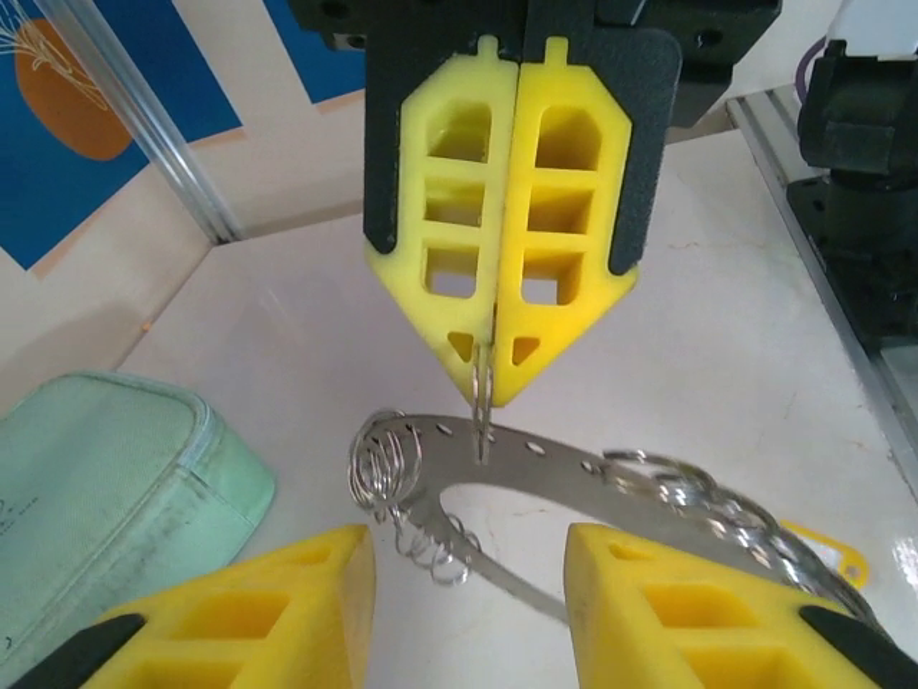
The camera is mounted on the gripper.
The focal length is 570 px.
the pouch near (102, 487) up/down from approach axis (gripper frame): 0.163m down
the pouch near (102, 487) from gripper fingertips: 0.351m
